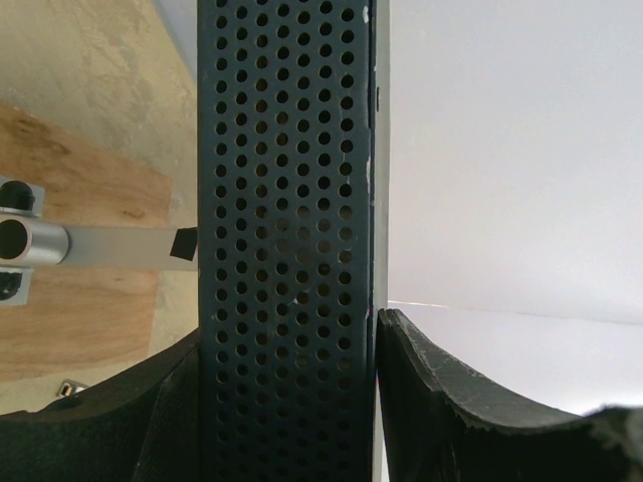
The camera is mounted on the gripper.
(1) Which is the more distant of pixel x=561, y=54 and pixel x=296, y=236? Tell me briefly.
Solution: Pixel x=561, y=54 is farther.
(2) Which is the more distant of pixel x=613, y=161 and pixel x=345, y=390? Tell me briefly.
Solution: Pixel x=613, y=161 is farther.
(3) Which is the more distant of pixel x=578, y=290 and pixel x=136, y=303? Tell me briefly.
Solution: Pixel x=578, y=290 is farther.
(4) How much is the distance from pixel x=144, y=311 to pixel x=345, y=390? Tell me briefly.
Solution: Estimated: 461 mm.
(5) Depth reading at pixel x=144, y=311? Tell me briefly.
Solution: 505 mm, roughly.
(6) How far apart, point to point, are pixel x=578, y=290 and pixel x=561, y=54? Tell me briefly.
Solution: roughly 590 mm
(7) Roughly how far is pixel x=613, y=161 from pixel x=136, y=303 in the actual scene? Tell me briefly.
Solution: 664 mm or so.
